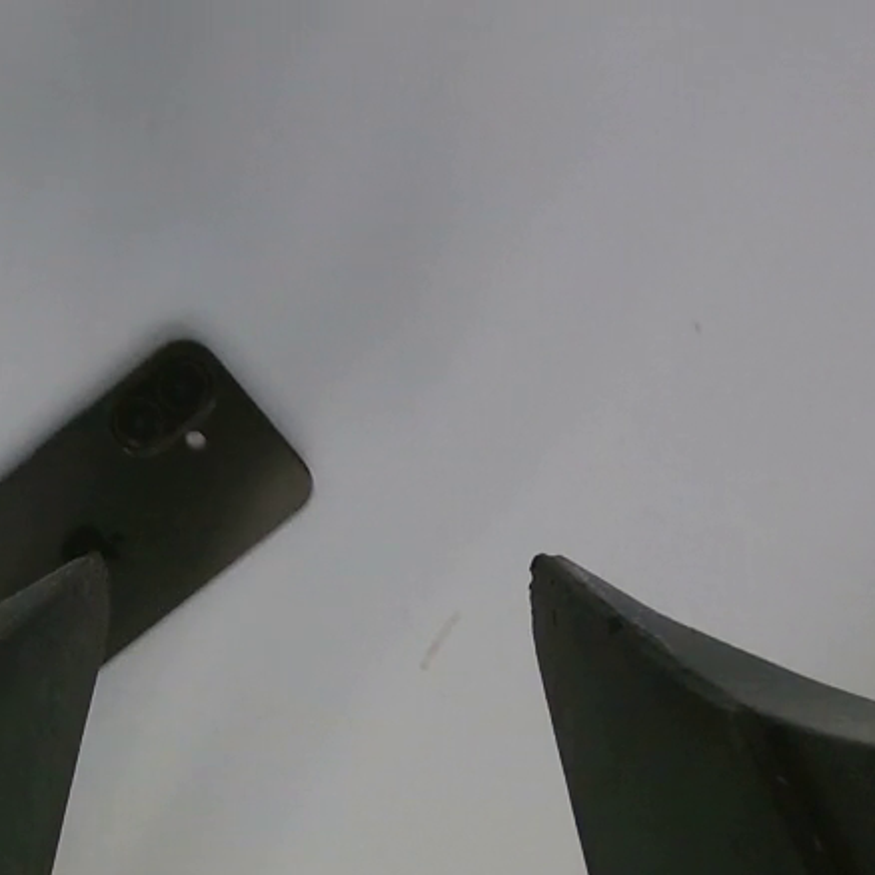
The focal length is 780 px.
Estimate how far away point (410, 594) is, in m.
0.284
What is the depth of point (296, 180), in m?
0.236
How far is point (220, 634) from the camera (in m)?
0.278
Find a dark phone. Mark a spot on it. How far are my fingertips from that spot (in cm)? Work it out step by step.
Where the fingertips would meet: pixel (316, 578), depth ≈ 14.9 cm
Dark phone: pixel (170, 478), depth ≈ 25.2 cm
Ahead = object depth − fingertip depth = 25.2 − 14.9 = 10.3 cm
Right of the fingertips ≈ -4.8 cm
Down from the fingertips ≈ -2.0 cm
Distance = √(ahead² + right² + down²) = √(10.3² + (-4.8)² + (-2.0)²) = 11.5 cm
